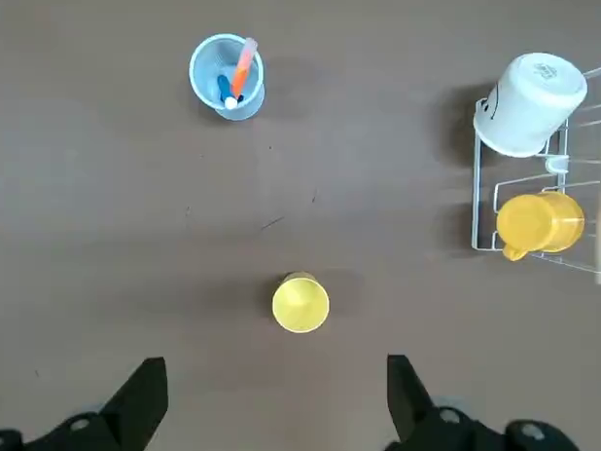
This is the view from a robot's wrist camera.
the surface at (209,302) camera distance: 58.9 centimetres.
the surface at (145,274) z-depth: 58.3 centimetres.
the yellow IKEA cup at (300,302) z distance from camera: 53.4 centimetres.
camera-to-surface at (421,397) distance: 10.7 centimetres.
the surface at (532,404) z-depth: 61.1 centimetres.
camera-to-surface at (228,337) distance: 59.5 centimetres.
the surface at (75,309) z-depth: 58.8 centimetres.
